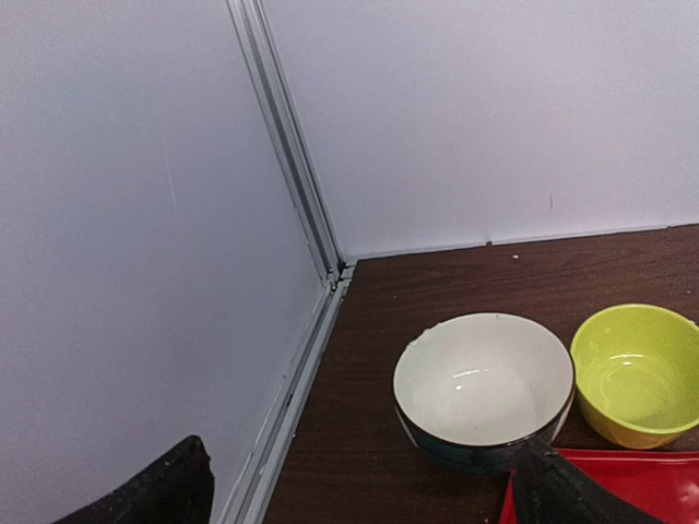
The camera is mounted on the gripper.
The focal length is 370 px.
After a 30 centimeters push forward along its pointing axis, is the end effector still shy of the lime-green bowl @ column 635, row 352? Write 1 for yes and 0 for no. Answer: 0
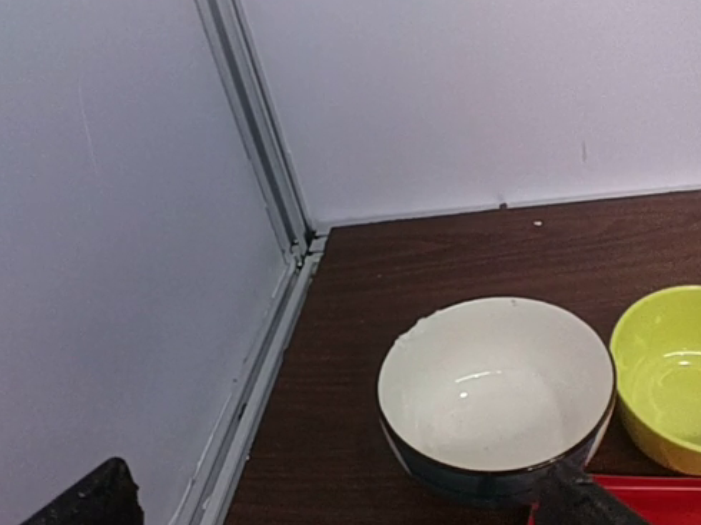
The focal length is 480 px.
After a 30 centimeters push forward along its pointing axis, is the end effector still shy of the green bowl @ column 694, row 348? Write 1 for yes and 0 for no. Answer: 0
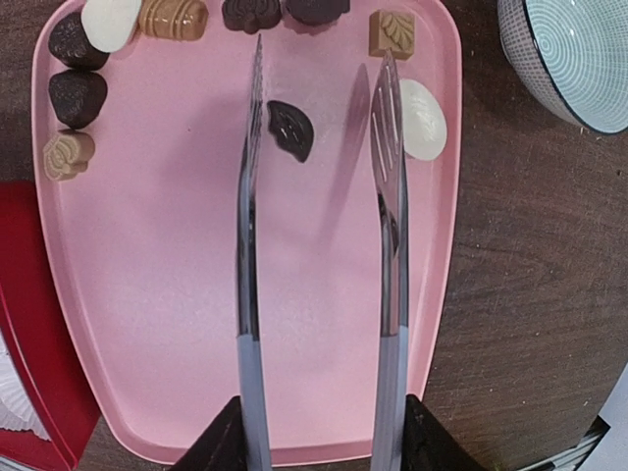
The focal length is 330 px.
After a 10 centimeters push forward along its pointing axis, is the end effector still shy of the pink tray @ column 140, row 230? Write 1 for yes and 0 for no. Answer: 0
